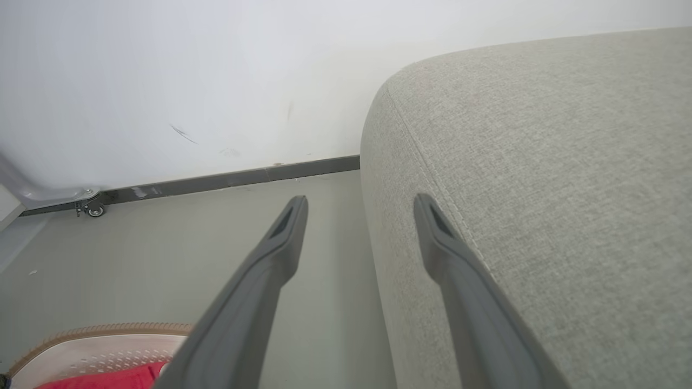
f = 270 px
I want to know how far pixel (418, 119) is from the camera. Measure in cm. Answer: 23.1 cm
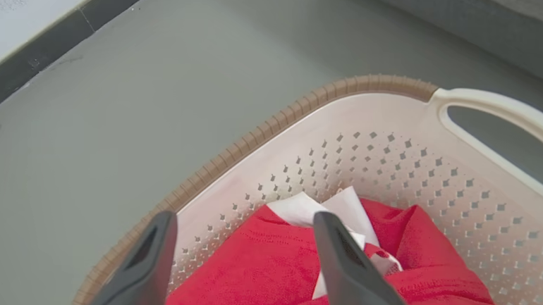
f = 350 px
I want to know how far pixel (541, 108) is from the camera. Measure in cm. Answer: 40.6 cm
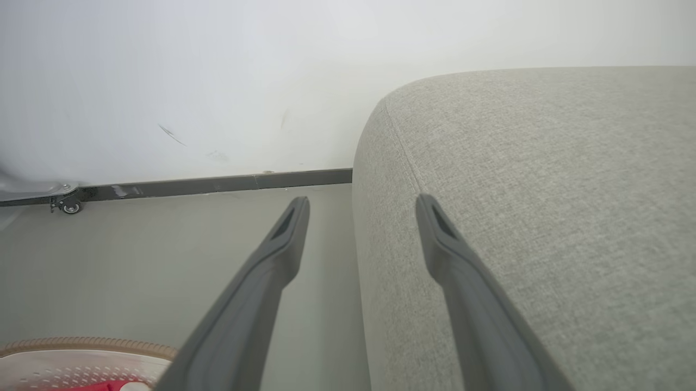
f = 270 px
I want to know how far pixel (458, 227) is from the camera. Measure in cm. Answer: 15.2 cm
